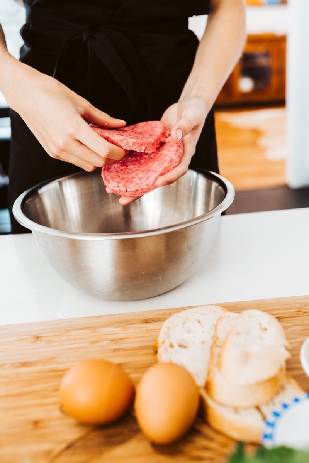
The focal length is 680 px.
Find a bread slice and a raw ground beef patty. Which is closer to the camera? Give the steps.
Bread slice: at (246, 416), depth: about 57.2 cm
Raw ground beef patty: at (141, 169), depth: about 80.2 cm
Comparison: 57.2 < 80.2
Closer to the camera: bread slice
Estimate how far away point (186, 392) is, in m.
0.562
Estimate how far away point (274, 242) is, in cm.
88.7
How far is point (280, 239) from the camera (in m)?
0.894
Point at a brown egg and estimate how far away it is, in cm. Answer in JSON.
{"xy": [165, 402], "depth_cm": 55.3}
